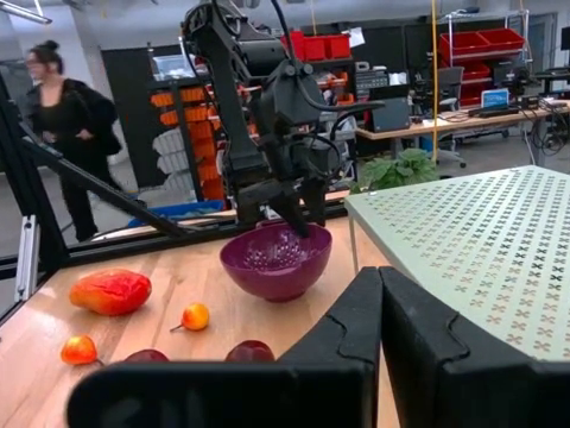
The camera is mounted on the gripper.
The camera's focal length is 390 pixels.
Is the fruit located at (112, 291) less wide than 5 inches?
(A) No (B) Yes
(B)

In the picture, would the fruit located at (112, 291) be moved right or left to get to the purple bowl located at (272, 260)?
(A) right (B) left
(A)

